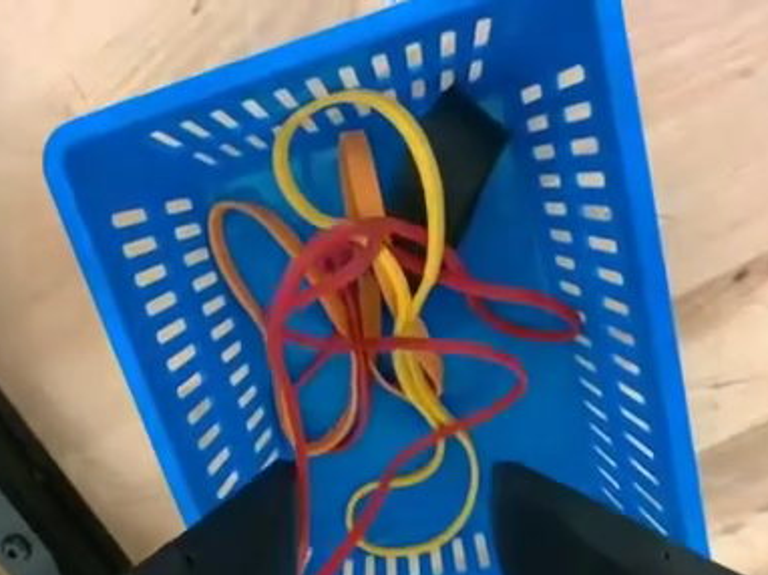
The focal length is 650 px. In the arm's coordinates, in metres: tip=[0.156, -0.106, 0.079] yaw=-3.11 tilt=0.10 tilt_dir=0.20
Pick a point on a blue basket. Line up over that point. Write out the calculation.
Blue basket: at (493, 419)
Going straight down, the gripper lands at: (402, 343)
Error right in the picture ≈ 0.028 m
Error up in the picture ≈ -0.026 m
Picture right, in the arm's axes = (cos(yaw), sin(yaw)) = (cos(-3.11), sin(-3.11)) = (-1.000, -0.032)
Picture up, in the arm's axes = (-sin(yaw), cos(yaw)) = (0.032, -1.000)
Move = error right · picture right + error up · picture up = 0.028 · (-1.000, -0.032) + (-0.026) · (0.032, -1.000) = (-0.029, 0.025) m
Goal = tip + move = (0.156, -0.106) + (-0.029, 0.025) = (0.127, -0.081) m
Length of the move = √((-0.029)² + 0.025²) = 0.038 m
Lined up before the move (within 0.02 m)? 0.038 ≥ 0.02, so no
